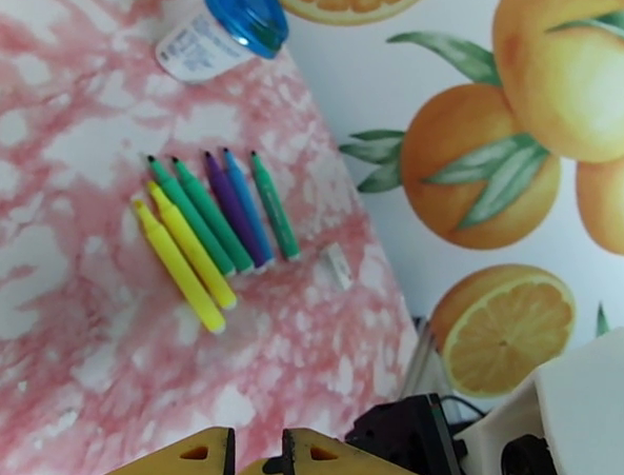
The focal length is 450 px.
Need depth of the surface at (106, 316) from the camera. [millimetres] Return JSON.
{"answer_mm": 276}
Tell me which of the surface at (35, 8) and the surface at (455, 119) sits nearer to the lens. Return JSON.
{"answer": "surface at (35, 8)"}
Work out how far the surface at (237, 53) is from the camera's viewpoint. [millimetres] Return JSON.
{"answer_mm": 372}
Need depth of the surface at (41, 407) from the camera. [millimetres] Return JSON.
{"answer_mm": 214}
